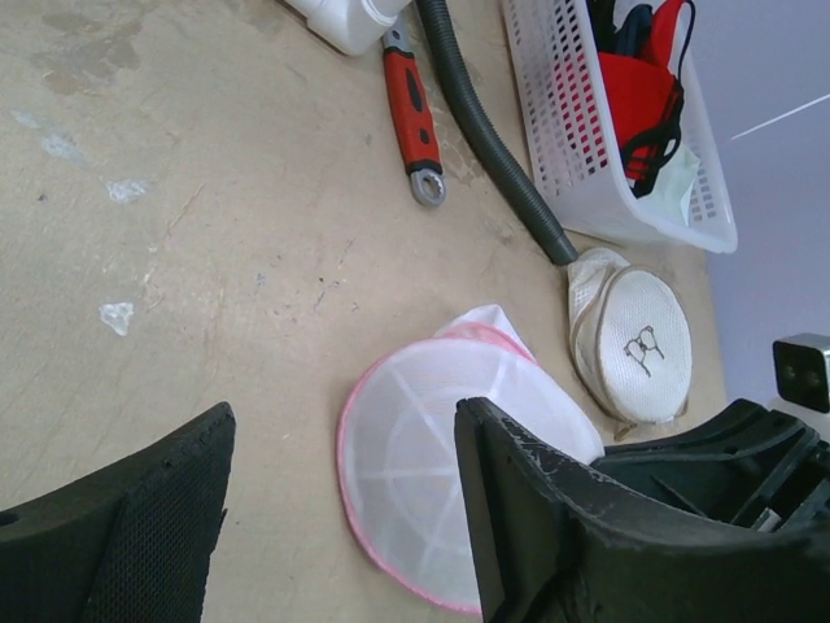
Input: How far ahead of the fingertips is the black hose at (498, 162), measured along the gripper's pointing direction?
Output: roughly 0.358 m
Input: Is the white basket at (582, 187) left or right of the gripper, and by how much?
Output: right by 0.185 m
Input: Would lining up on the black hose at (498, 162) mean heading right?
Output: yes
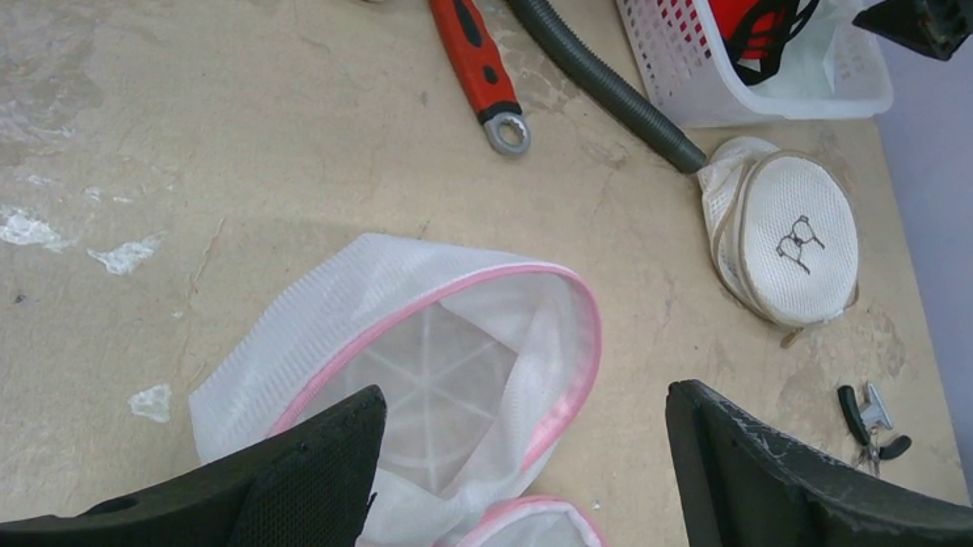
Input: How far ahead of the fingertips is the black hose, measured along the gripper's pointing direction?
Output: roughly 0.345 m
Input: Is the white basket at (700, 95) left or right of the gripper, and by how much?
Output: right by 0.112 m
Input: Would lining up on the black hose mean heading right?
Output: yes
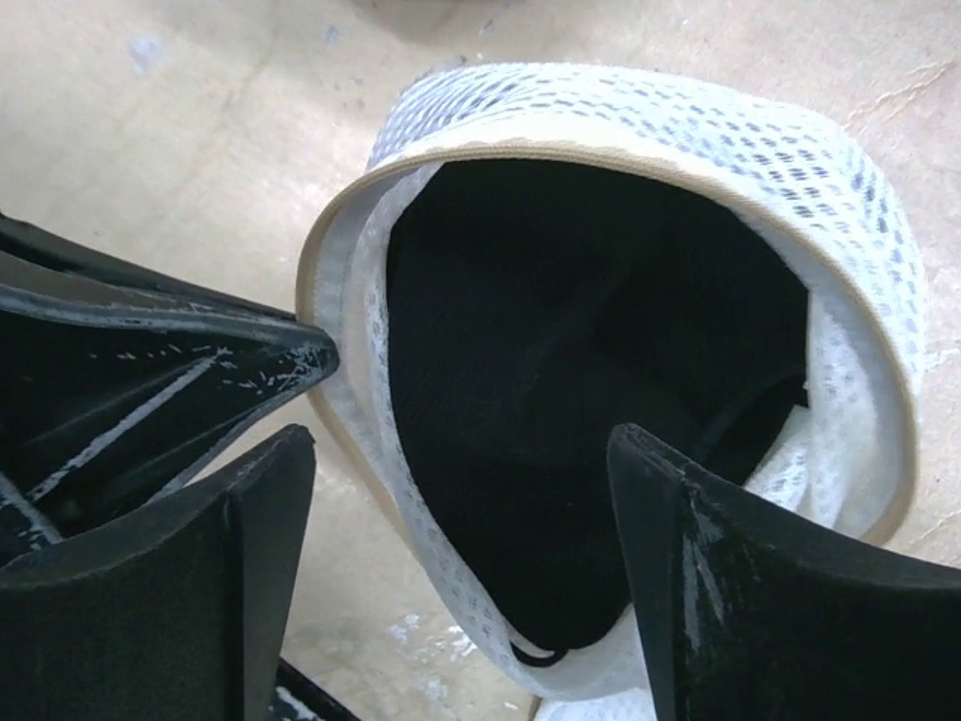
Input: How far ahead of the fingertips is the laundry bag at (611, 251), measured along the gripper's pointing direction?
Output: roughly 0.046 m
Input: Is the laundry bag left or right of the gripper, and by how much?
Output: right by 0.039 m
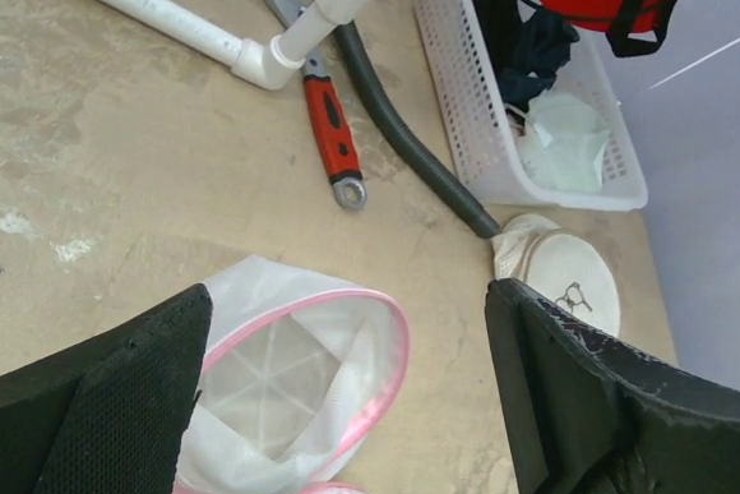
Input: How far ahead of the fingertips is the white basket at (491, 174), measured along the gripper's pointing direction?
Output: roughly 0.310 m
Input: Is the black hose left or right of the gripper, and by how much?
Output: right by 0.051 m
